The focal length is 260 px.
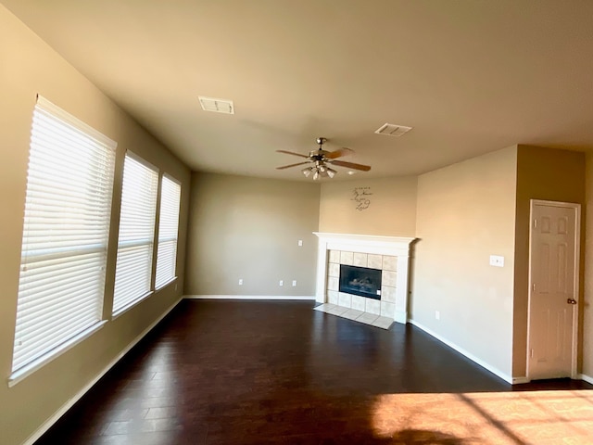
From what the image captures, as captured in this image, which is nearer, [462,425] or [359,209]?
[462,425]

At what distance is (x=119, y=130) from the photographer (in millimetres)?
2641

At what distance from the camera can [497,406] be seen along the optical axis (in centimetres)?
245

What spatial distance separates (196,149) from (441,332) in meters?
4.65

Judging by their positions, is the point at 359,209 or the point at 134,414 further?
the point at 359,209

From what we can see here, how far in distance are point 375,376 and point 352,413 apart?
2.39ft

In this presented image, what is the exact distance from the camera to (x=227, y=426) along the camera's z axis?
2016mm

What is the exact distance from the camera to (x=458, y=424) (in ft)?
7.13

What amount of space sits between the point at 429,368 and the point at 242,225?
4.19 metres

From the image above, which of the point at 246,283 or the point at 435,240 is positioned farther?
the point at 246,283

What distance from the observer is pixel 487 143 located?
3.02m

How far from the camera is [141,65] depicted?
1.87m

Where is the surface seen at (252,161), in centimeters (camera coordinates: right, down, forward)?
(-75, -104, 443)

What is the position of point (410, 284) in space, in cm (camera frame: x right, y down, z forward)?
(210, 114, 479)

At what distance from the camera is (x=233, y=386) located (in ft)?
8.36

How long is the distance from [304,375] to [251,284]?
3151mm

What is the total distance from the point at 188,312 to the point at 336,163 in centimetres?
371

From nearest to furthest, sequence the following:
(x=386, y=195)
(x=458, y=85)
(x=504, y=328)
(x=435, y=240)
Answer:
(x=458, y=85)
(x=504, y=328)
(x=435, y=240)
(x=386, y=195)

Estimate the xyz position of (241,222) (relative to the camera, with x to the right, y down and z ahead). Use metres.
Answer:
(-1.22, -0.01, 5.74)

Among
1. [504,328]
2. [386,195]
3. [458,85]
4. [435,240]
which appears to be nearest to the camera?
[458,85]

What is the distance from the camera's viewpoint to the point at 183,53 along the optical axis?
1.71 metres

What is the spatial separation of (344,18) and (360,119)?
126 centimetres

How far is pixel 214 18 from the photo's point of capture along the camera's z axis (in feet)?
4.59
